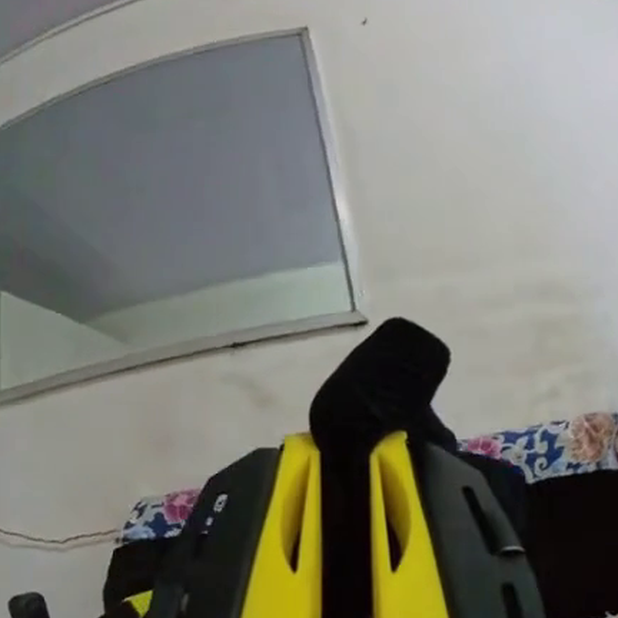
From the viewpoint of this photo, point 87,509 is 142 cm away.
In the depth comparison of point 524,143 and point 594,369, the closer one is point 594,369.
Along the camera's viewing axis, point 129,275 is 163 cm out.
